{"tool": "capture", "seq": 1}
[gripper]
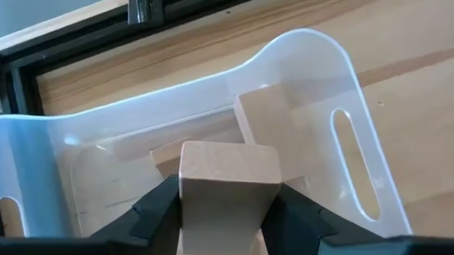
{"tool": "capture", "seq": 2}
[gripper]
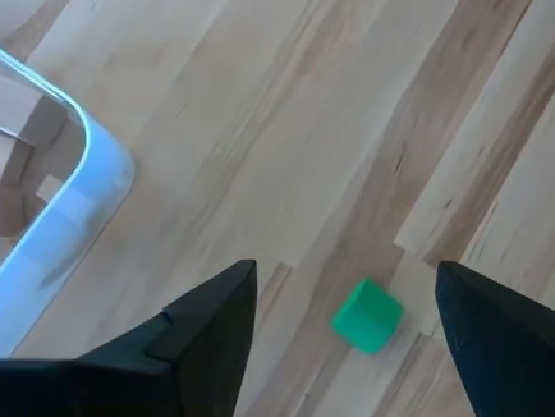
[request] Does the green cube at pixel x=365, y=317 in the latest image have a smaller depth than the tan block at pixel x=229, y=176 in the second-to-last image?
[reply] no
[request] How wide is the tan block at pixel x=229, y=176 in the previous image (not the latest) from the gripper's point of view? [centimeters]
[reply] 2.9cm
